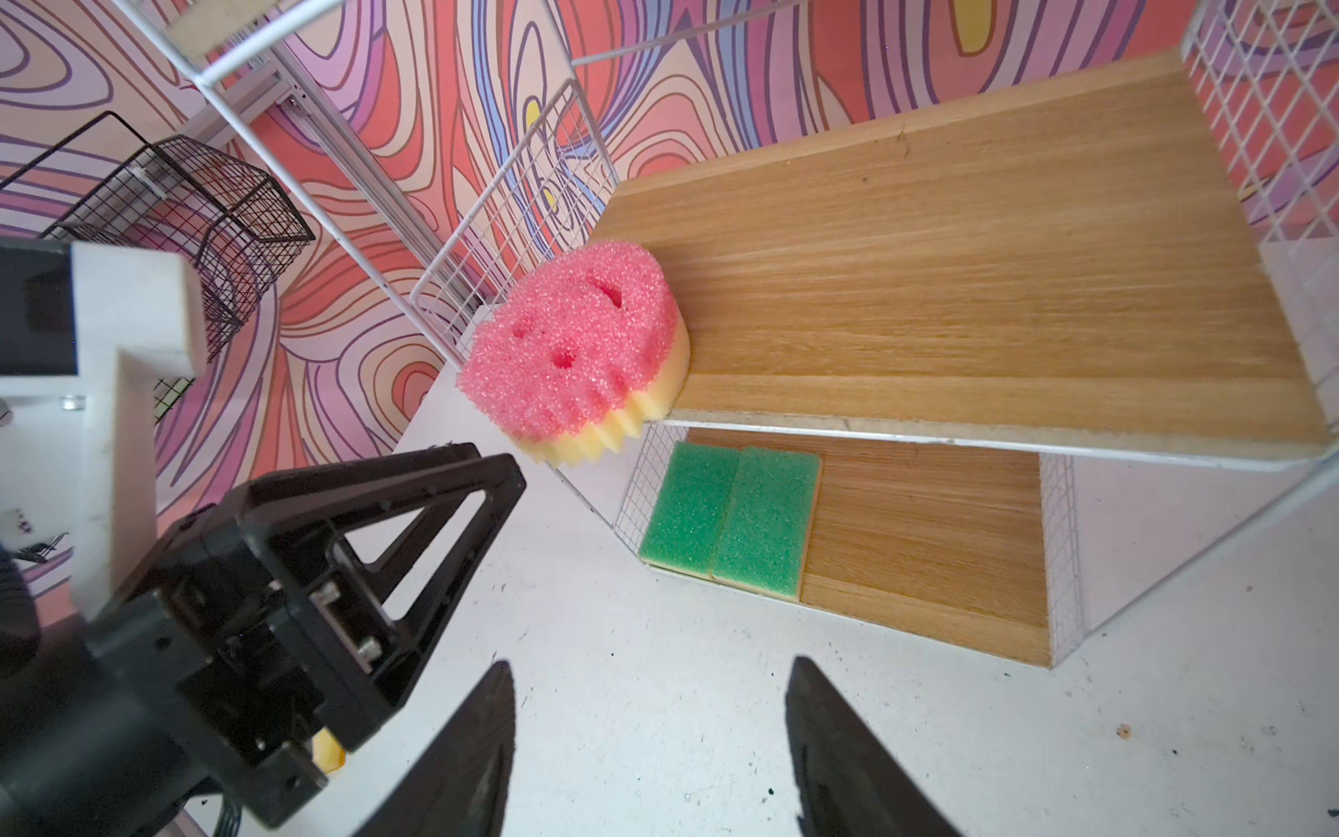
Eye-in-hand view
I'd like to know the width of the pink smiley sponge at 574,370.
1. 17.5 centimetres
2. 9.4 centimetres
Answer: 2.
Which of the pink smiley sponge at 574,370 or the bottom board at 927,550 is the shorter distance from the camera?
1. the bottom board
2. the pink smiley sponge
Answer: 2.
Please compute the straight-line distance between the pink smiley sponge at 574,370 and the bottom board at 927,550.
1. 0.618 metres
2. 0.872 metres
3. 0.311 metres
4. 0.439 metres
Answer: 3.
